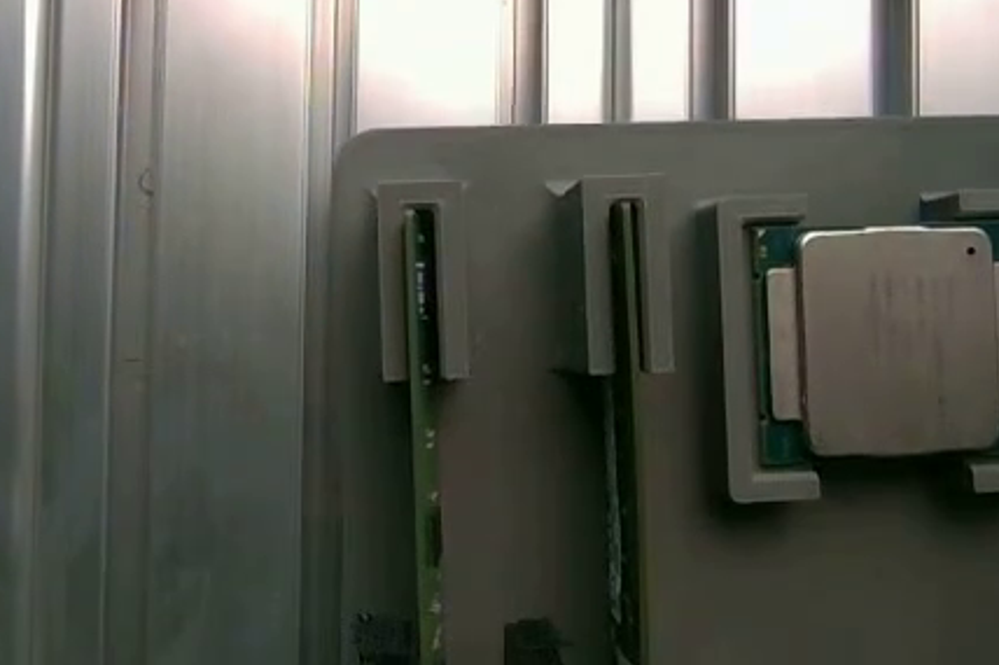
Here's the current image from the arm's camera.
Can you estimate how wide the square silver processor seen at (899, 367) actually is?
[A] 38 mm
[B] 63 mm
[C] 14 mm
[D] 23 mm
[A]
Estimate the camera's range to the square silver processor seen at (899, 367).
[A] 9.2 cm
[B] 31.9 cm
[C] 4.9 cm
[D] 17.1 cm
[D]
